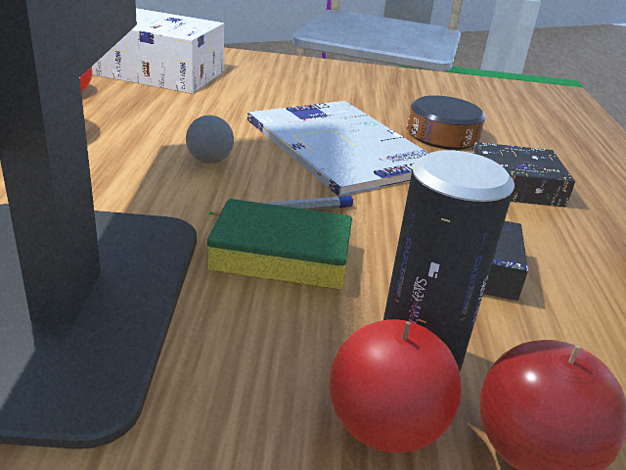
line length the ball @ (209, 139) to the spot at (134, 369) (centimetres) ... 27.7
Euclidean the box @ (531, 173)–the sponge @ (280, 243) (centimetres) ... 27.6
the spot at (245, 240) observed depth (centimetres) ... 44.1
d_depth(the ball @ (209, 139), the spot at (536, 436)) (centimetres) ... 28.4
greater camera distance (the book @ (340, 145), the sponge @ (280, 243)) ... book
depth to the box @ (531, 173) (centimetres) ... 58.1
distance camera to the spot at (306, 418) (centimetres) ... 34.2
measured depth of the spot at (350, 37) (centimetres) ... 171.2
